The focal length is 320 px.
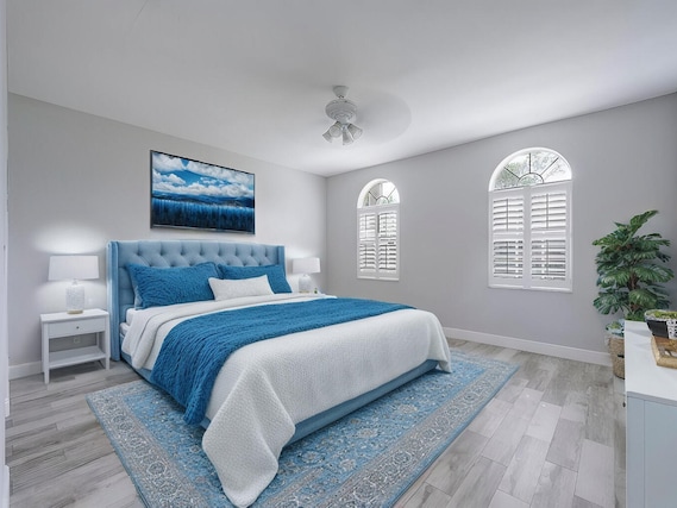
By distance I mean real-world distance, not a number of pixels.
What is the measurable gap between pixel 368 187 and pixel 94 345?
13.1 feet

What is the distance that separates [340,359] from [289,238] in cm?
331

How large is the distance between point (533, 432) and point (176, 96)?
12.4 feet

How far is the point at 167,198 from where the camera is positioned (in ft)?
12.5

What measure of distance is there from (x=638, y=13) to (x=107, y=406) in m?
4.24

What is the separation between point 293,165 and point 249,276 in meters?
2.00

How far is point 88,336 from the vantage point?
11.0 ft

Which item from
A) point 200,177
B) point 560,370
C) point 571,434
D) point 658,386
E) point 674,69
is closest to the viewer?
point 658,386

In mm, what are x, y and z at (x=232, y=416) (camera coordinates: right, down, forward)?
(-497, 771, 1548)

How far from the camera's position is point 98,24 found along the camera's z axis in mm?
2040

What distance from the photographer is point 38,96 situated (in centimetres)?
300

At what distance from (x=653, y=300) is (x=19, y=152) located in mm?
5510

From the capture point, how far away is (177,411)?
7.42 feet

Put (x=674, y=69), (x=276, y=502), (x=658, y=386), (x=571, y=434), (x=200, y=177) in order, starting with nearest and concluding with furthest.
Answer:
(x=658, y=386), (x=276, y=502), (x=571, y=434), (x=674, y=69), (x=200, y=177)

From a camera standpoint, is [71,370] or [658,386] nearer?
[658,386]

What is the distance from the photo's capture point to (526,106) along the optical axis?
9.79 feet

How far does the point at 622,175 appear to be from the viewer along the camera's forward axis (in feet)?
9.61

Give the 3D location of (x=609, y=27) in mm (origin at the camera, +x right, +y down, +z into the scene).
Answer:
(1697, -1412, 1945)

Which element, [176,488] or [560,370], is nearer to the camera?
[176,488]

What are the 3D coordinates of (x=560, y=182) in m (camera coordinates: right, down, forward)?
(2.34, -0.75, 3.29)

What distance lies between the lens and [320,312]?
2.77m

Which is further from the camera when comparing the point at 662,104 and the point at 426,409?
the point at 662,104

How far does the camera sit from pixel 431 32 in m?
2.04
